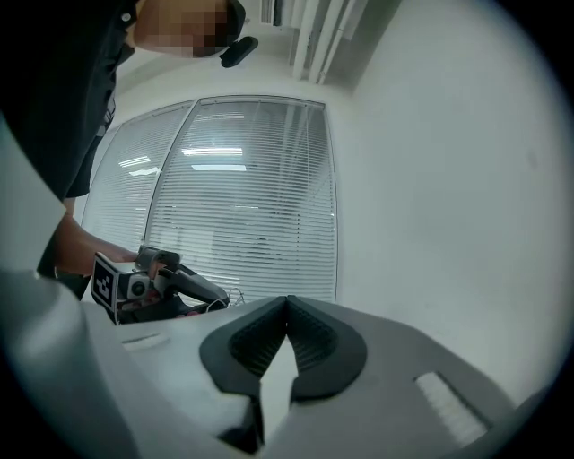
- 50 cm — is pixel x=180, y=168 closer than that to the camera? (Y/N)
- N
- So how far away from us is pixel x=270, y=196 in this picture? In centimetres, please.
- 70.6 cm
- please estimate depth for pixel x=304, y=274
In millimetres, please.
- 659 mm
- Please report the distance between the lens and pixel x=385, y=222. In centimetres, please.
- 51.2 cm
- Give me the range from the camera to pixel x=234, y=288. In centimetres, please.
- 59.0 cm
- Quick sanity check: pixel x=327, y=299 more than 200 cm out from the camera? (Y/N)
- N
